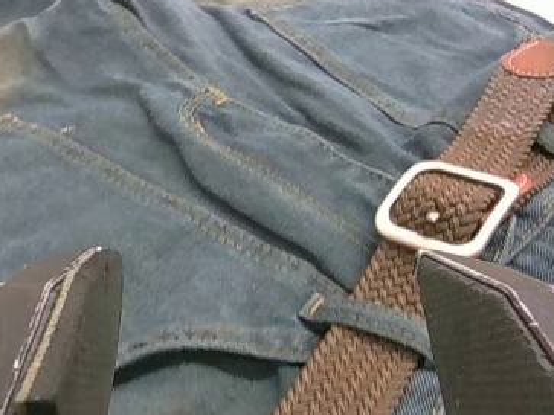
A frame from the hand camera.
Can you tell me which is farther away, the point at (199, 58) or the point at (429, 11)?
point at (429, 11)
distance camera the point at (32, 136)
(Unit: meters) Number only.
0.320
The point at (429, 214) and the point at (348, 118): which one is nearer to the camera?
point at (429, 214)
